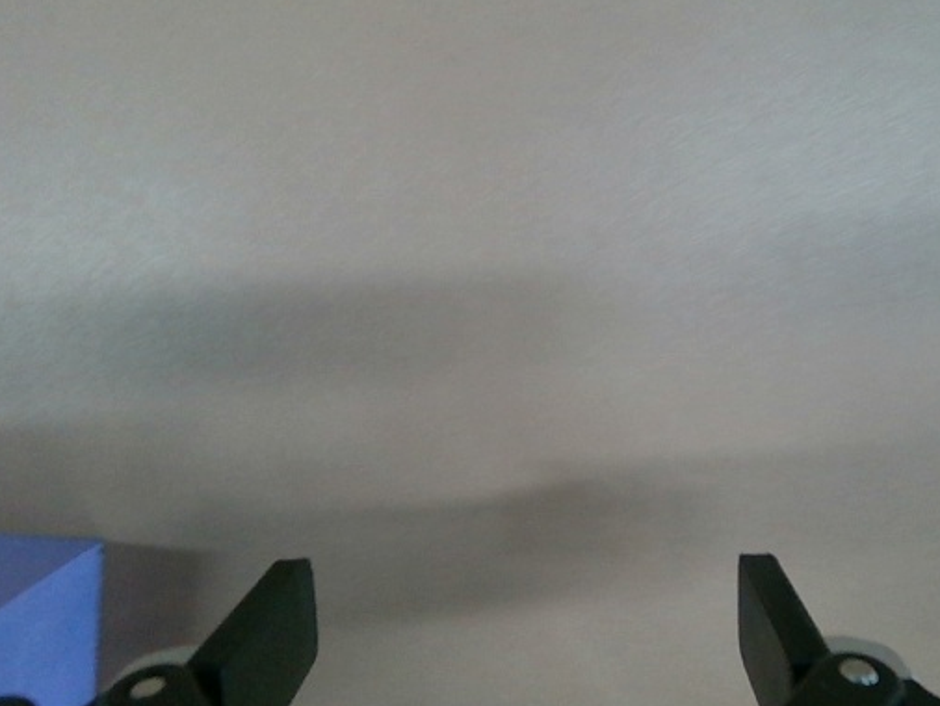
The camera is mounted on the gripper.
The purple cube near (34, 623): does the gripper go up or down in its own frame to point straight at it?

Down

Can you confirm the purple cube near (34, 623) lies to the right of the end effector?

No

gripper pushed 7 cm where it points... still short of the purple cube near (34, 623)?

No

